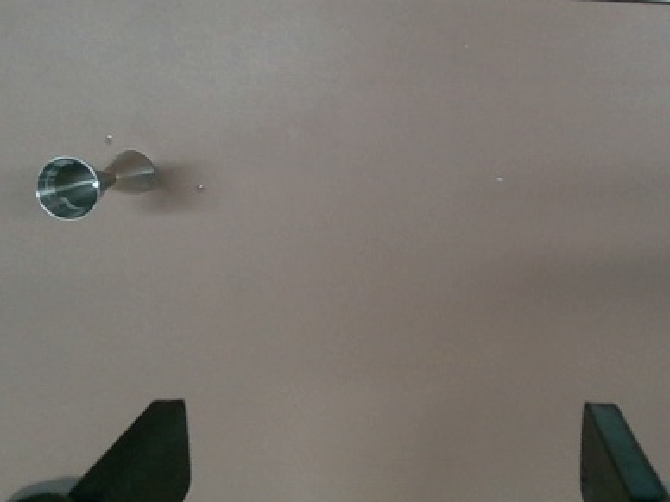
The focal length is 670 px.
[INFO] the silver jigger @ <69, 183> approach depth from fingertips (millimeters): 347
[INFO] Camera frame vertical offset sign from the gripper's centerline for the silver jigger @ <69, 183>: up
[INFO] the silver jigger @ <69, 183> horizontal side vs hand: left
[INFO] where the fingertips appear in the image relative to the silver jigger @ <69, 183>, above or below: below
